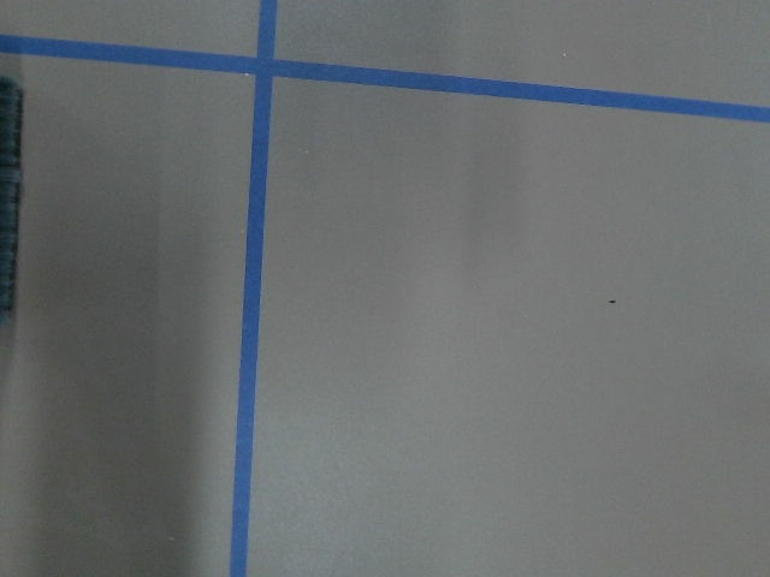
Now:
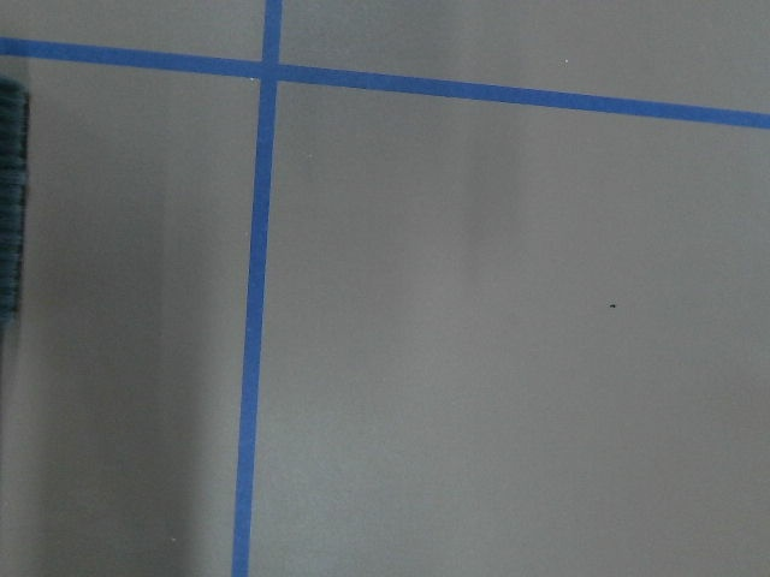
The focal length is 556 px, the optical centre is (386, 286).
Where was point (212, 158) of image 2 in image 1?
[207, 154]
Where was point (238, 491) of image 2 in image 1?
[236, 489]
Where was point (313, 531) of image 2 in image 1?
[311, 530]
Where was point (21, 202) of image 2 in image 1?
[15, 200]
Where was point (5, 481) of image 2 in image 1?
[1, 481]
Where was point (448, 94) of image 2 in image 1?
[445, 89]
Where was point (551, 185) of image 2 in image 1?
[550, 181]
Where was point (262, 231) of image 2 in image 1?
[259, 228]
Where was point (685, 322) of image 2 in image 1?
[685, 318]
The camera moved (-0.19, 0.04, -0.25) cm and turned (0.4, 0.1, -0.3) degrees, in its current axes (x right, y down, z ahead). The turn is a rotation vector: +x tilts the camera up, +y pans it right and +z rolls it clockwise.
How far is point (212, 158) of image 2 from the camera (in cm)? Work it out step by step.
In image 1: (207, 154)
Lens distortion: small
Without the rotation = (207, 154) rotated by (-0.4, -0.1, 0.3) degrees = (207, 157)
Disparity in x = 207 - 212 = -5 px, too small to triangulate
Depth ≈ 33.5 cm
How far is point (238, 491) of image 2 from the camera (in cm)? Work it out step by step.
In image 1: (236, 489)
Lens distortion: small
Without the rotation = (236, 489) rotated by (-0.4, -0.1, 0.3) degrees = (233, 493)
Disparity in x = 233 - 238 = -5 px, too small to triangulate
Depth ≈ 34.1 cm
